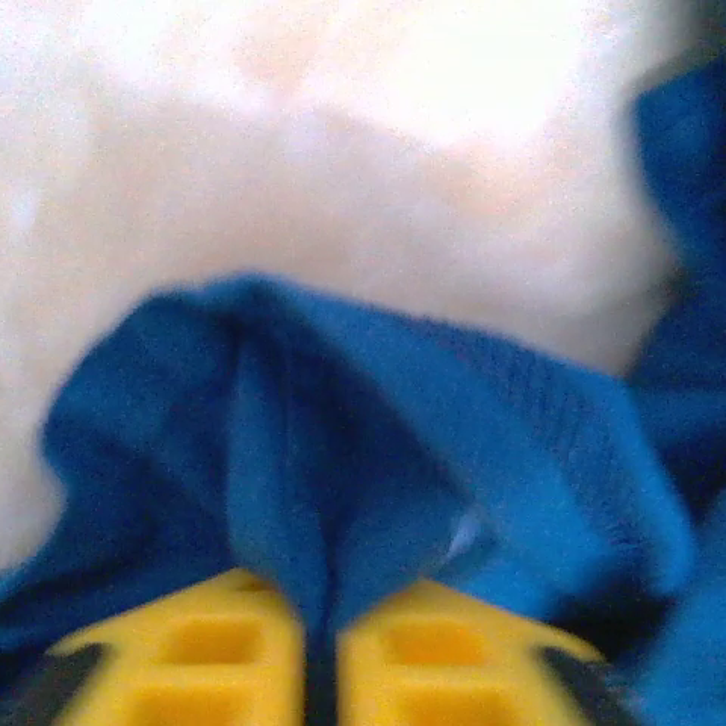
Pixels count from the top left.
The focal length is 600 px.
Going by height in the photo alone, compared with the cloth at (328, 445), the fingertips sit lower.
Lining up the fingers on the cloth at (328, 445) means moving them 0 cm to the right and 2 cm up.
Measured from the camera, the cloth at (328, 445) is 9 cm away.
